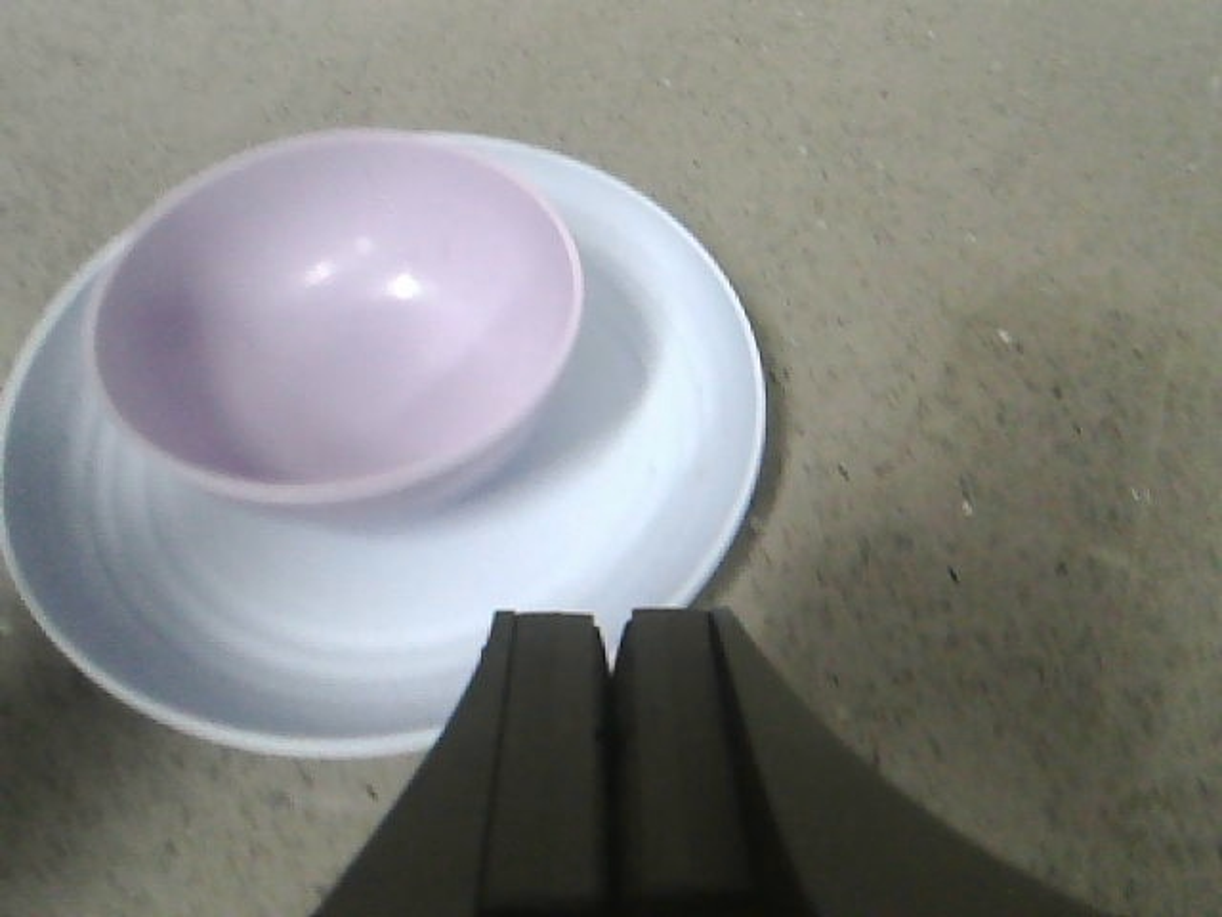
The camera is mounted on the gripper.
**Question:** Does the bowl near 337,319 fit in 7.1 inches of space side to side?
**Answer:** Yes.

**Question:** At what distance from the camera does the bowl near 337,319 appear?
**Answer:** 12.2 inches.

